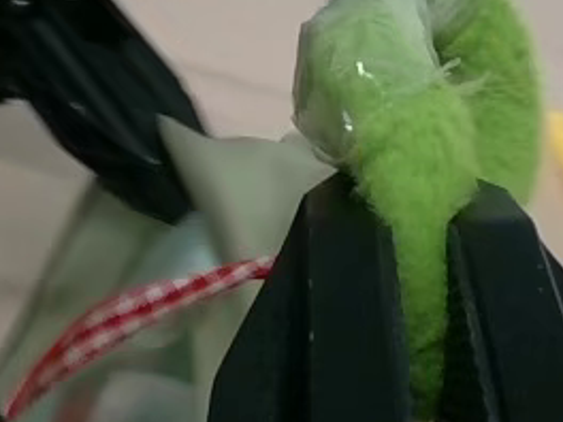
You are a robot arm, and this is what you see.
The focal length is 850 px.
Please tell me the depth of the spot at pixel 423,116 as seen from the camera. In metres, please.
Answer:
Depth: 0.08 metres.
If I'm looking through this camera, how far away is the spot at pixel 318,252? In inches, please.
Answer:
3 inches, roughly.
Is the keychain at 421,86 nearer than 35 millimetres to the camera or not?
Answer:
no
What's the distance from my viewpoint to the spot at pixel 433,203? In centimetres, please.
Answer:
Roughly 8 centimetres from the viewpoint.
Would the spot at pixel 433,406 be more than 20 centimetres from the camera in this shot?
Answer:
no
